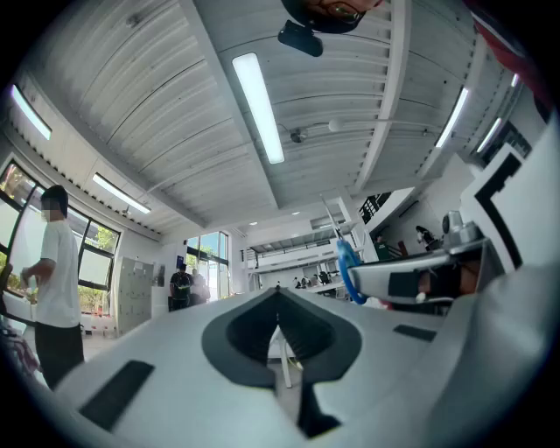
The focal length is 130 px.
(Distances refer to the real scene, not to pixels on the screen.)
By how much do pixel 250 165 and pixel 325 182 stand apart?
157.6 cm

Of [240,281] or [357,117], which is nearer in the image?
[357,117]

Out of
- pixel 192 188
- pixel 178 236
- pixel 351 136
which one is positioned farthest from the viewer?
pixel 178 236

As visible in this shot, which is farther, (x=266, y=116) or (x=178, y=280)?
(x=178, y=280)

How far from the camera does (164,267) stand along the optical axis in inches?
130.19

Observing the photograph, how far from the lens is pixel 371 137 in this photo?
5.650 feet

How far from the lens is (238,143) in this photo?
5.347ft

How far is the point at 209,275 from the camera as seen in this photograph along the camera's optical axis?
19.632 feet

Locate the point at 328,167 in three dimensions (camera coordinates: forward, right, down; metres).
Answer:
(2.290, 0.909, -1.057)

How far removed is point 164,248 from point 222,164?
12.682 ft

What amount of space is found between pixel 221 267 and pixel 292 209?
245.46 inches

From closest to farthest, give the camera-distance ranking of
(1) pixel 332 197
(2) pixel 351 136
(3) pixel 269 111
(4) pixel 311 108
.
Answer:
(3) pixel 269 111 → (4) pixel 311 108 → (2) pixel 351 136 → (1) pixel 332 197

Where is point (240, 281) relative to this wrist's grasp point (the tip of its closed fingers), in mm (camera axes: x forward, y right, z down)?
(7984, -2626, 3736)

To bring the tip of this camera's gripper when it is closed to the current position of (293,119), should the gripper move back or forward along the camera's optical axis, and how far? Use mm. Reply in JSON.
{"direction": "forward", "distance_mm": 1326}

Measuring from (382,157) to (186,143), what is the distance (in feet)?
11.251

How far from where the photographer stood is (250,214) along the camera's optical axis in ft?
10.053

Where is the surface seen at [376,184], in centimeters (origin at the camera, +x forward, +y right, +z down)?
(276.6, 238.0, -97.8)

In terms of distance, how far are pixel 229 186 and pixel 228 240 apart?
6.722 metres

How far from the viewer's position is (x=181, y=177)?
187.8 centimetres

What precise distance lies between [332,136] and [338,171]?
0.816m

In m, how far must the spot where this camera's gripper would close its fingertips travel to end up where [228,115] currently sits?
1.865

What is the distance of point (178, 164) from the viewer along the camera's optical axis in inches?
65.14

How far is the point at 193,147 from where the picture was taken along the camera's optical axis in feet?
4.930

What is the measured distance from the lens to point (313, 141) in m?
1.763

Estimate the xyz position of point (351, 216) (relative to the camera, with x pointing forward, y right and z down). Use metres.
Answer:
(2.525, 1.464, -0.149)

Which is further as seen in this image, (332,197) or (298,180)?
(332,197)

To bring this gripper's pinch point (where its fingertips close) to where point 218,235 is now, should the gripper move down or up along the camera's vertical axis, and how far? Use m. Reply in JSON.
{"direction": "down", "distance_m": 0.665}
